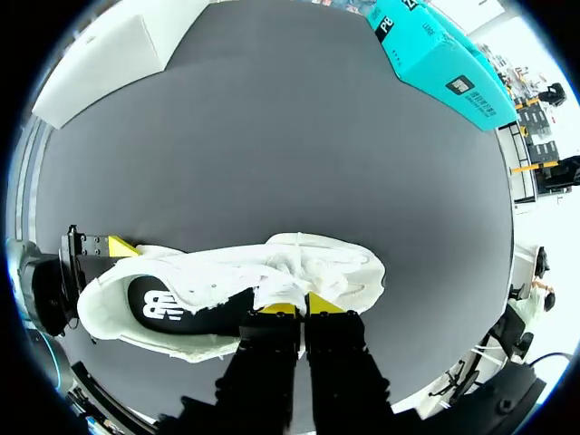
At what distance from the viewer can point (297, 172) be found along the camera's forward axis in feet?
0.68

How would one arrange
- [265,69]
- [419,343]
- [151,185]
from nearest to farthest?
1. [151,185]
2. [265,69]
3. [419,343]

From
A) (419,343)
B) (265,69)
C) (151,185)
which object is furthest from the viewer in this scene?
(419,343)

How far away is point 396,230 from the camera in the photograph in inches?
9.22

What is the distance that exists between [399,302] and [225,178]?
0.28 meters

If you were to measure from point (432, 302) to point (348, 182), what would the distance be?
253 millimetres

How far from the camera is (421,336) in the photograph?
25.0 cm

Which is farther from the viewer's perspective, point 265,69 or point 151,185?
point 265,69

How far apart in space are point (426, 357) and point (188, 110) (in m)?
0.59

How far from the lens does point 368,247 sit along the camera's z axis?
224 mm

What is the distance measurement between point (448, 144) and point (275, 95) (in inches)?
13.00

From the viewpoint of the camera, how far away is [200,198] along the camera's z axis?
0.18 metres

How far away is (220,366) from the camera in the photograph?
0.594 feet

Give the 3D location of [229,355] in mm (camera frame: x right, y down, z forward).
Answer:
(-93, 167, 184)

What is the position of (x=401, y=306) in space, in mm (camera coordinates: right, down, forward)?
(144, 124, 236)

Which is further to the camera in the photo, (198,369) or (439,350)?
(439,350)

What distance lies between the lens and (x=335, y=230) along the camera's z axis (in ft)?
0.70

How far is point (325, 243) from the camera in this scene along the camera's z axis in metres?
0.20

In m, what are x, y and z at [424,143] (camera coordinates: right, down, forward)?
(0.205, -0.134, 0.254)

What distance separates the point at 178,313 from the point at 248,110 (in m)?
0.24

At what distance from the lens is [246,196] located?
19.4 cm

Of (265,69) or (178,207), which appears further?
(265,69)

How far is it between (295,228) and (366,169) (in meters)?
0.12
